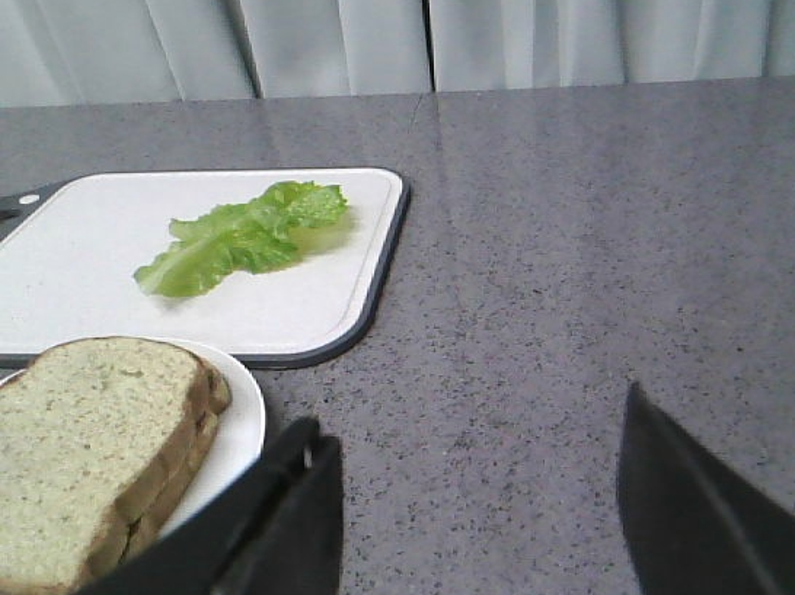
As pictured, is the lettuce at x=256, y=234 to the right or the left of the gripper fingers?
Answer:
left
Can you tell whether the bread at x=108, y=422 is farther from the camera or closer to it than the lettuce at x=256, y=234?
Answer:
closer
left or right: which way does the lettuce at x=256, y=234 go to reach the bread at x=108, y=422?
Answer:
left
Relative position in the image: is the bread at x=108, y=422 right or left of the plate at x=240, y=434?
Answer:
left
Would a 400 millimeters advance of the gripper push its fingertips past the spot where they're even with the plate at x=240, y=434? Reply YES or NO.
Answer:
YES
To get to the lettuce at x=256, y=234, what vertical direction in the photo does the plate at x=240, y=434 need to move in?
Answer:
up
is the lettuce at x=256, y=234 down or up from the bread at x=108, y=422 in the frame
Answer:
up
